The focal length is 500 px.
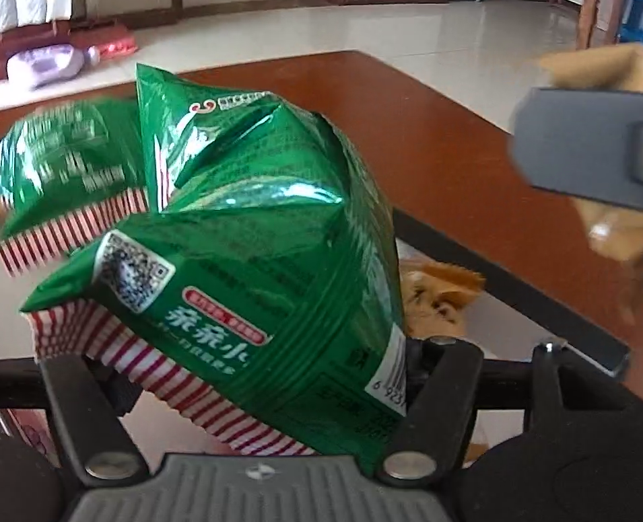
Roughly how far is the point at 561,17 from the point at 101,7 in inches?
148.67

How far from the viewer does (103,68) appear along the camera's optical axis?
5.393 ft

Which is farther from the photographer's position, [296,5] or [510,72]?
[296,5]

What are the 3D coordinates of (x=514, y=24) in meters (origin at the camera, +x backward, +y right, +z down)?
(-2.997, 1.366, -1.561)

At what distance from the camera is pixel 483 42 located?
247.5 centimetres

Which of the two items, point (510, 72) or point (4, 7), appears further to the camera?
point (510, 72)

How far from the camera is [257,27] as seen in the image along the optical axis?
7.286ft

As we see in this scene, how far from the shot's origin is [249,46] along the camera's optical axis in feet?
6.485

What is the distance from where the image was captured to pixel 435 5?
317.2 cm

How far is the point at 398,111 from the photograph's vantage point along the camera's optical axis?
1.446 feet

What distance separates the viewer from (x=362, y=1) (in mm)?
2822

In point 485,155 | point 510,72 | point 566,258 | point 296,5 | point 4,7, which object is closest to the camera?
point 566,258

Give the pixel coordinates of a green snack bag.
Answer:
[264, 262]

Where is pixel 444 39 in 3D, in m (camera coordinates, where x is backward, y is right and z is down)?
(-2.414, 0.675, -1.141)

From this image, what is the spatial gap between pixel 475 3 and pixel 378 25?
5.007 ft

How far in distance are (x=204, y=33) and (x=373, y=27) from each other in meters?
0.887

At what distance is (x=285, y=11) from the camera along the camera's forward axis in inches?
99.76

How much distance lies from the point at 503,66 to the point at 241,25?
50.81 inches

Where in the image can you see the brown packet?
(614,73)

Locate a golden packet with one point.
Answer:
(439, 295)
